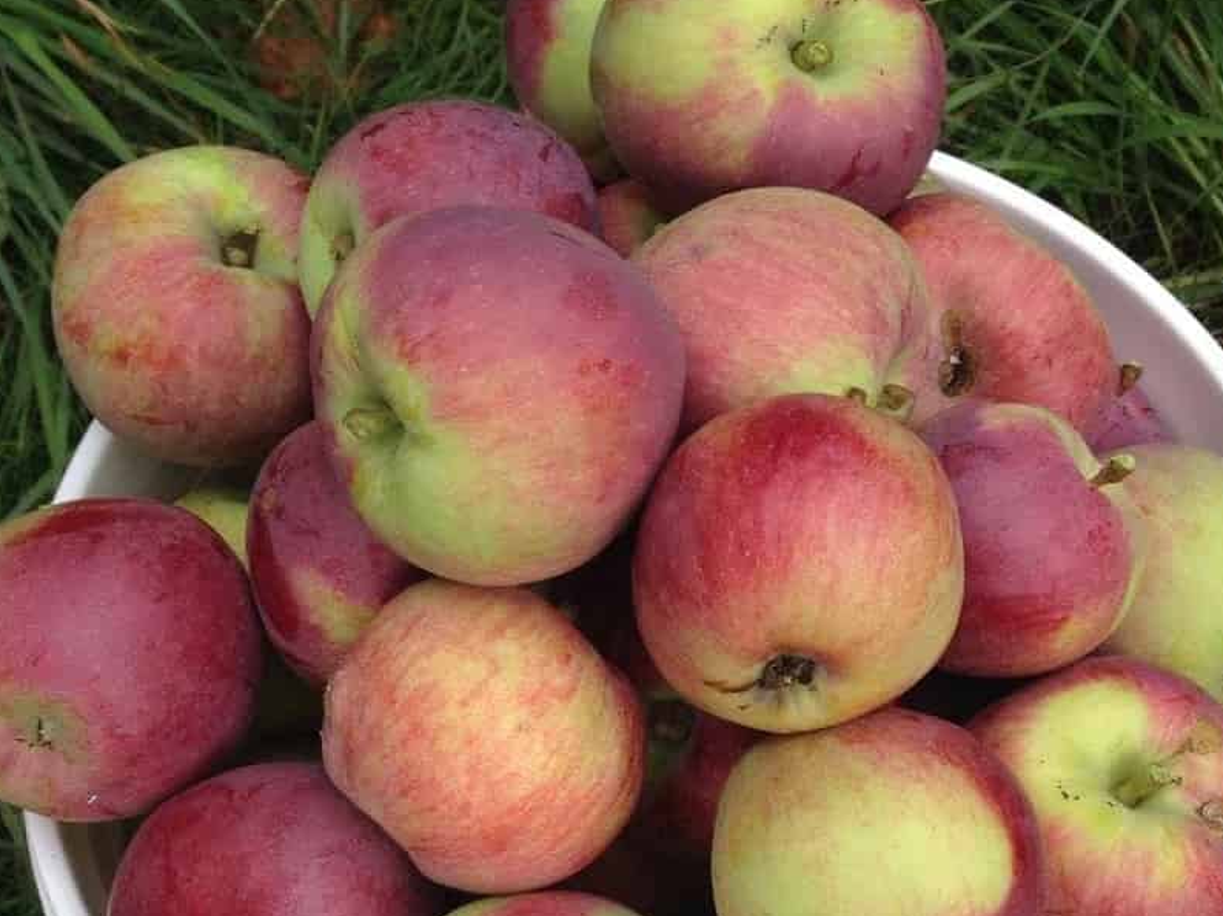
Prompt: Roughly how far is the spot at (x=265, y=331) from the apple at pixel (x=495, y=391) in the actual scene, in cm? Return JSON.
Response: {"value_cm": 10.7}

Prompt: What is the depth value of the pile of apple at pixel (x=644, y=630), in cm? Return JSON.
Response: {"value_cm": 56.2}

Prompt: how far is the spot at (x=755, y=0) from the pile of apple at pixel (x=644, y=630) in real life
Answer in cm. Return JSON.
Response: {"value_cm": 15.4}

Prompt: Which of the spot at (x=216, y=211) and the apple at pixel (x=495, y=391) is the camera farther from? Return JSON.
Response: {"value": "spot at (x=216, y=211)"}

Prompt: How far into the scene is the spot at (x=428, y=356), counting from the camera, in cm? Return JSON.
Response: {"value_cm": 53.8}

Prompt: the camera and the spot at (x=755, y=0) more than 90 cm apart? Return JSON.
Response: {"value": false}

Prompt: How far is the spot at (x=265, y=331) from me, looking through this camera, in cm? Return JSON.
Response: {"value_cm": 62.6}

